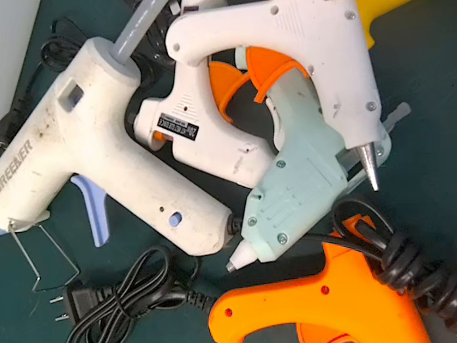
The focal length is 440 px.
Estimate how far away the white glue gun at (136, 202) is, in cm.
28.0
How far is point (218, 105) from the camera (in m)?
0.294
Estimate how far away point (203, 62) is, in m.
0.288
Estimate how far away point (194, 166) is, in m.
0.286
